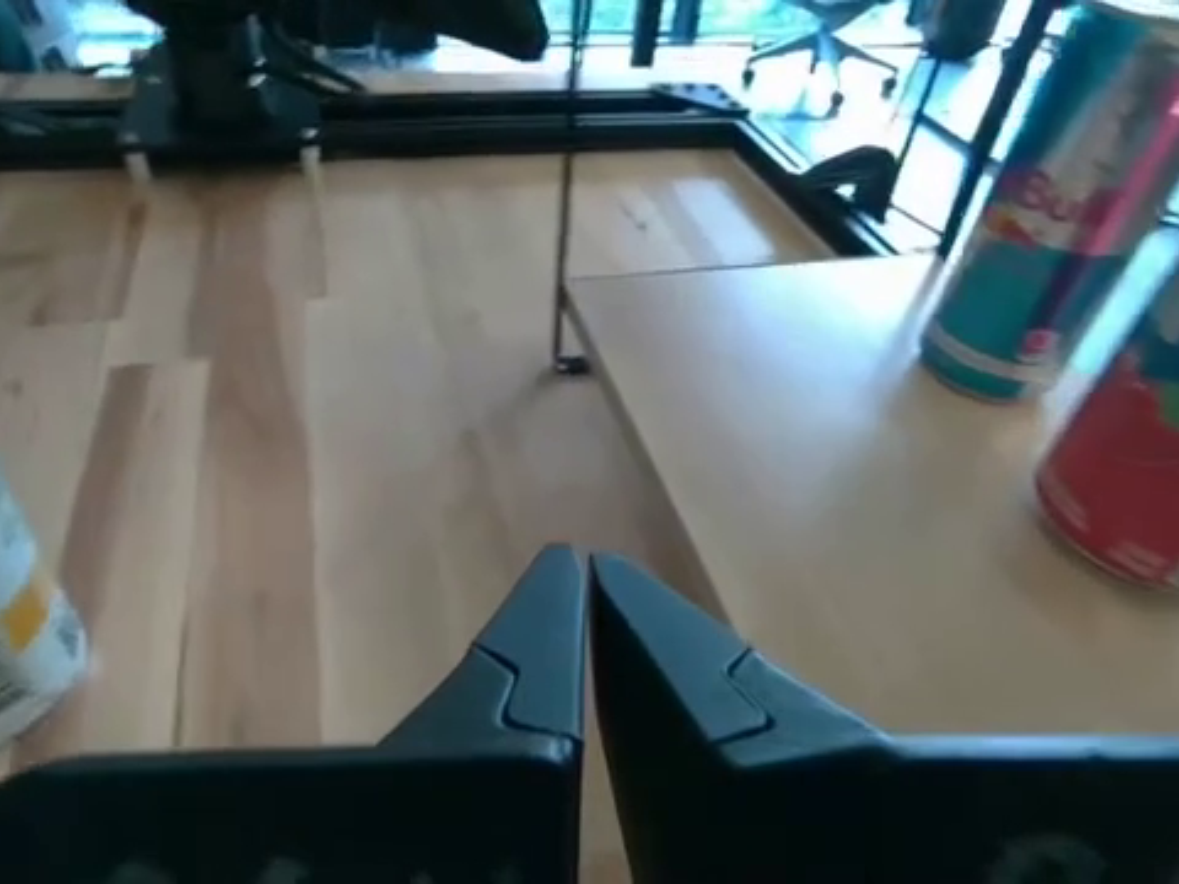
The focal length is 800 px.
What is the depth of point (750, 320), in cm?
34.6
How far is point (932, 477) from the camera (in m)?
0.277
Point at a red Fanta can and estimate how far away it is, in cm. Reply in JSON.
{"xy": [1167, 470], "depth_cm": 21.5}
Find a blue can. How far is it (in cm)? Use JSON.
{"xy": [1158, 60], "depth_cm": 22.9}
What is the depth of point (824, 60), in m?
3.408
